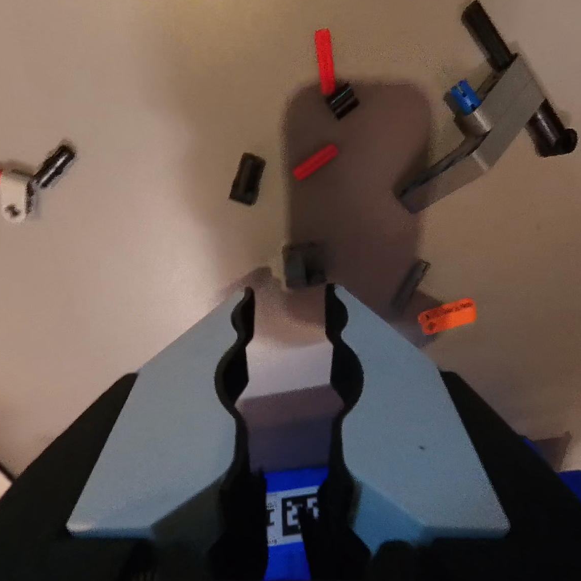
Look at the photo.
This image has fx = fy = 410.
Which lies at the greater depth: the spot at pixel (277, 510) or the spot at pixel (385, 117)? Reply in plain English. The spot at pixel (277, 510) is deeper.
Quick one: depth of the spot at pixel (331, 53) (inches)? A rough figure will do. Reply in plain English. The depth is 5 inches.
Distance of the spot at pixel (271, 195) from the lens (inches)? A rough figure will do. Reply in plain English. That's 6 inches.
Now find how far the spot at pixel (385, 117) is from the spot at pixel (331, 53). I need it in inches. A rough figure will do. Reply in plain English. Approximately 1 inch.
